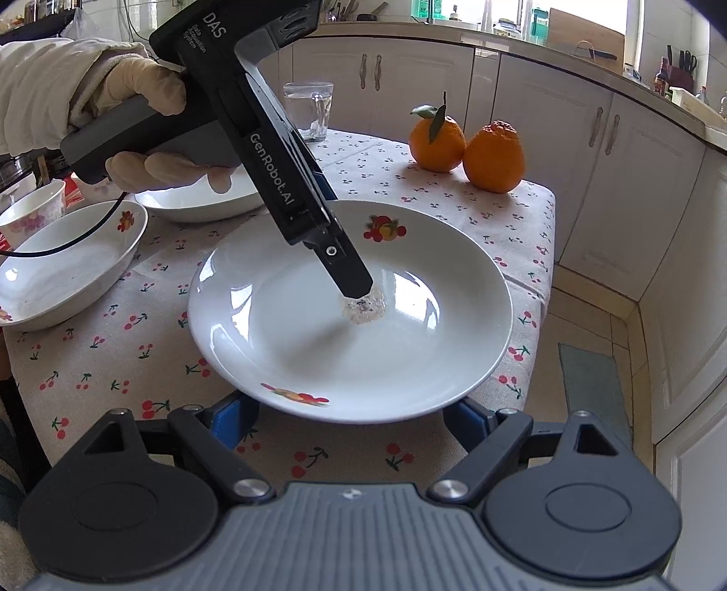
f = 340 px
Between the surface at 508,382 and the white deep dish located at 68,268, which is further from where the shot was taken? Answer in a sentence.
The white deep dish located at 68,268 is the more distant one.

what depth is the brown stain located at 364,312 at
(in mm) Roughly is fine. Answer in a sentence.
It's 172 mm away.

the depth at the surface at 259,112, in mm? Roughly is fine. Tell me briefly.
Somewhere near 117 mm.

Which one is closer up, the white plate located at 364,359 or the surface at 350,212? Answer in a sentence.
The white plate located at 364,359 sits closer.

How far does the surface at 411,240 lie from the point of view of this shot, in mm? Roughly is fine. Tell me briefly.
206 mm from the camera.

